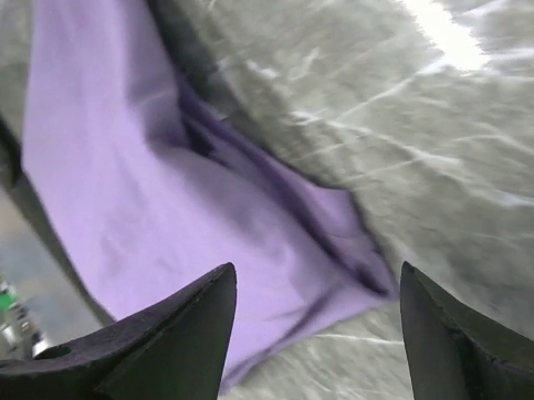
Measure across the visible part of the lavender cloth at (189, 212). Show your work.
Real size ≈ 21.8 cm
Edges: (33, 49), (306, 335)
Apparent size = √((306 - 33)² + (335 - 49)²) = 395 px
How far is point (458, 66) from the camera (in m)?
0.132
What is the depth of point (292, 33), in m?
0.165
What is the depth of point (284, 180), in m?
0.193
